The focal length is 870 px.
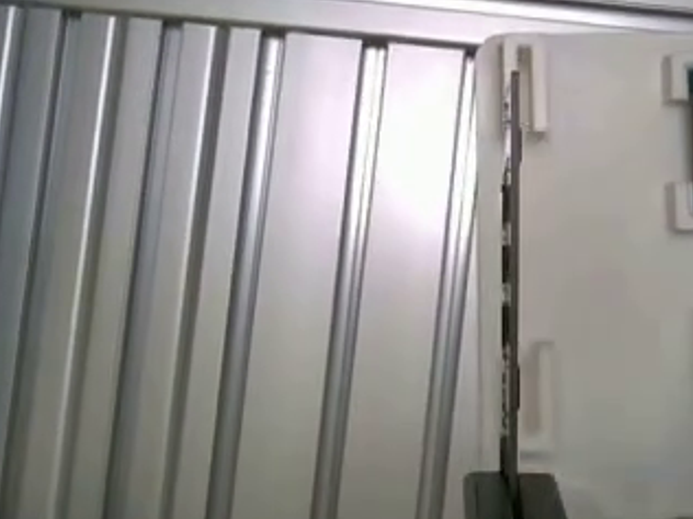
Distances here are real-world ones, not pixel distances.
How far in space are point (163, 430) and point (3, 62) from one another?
0.510 ft

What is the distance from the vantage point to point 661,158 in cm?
30.7

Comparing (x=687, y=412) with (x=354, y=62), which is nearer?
(x=687, y=412)

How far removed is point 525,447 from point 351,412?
7.0 cm

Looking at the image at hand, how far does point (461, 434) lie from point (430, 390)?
0.02 meters

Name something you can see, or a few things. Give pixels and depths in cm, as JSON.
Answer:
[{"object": "table", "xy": [187, 298], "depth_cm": 34.1}, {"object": "white holder", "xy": [604, 298], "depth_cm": 31.1}]

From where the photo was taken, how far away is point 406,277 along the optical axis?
331mm

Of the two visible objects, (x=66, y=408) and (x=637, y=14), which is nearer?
(x=637, y=14)

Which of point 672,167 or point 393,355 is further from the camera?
point 393,355

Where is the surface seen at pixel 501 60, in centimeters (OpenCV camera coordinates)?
(5.7, -7.3, 30.9)

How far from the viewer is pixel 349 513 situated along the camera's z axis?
33.5 centimetres

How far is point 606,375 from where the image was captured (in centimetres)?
31.1

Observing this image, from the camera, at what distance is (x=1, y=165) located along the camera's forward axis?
0.35 m

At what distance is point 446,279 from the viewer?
1.081 ft

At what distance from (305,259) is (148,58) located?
100 mm

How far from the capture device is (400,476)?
33.3cm

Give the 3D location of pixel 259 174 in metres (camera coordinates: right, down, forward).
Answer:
(-0.033, -0.033, 0.337)

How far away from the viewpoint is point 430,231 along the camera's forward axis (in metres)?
0.33
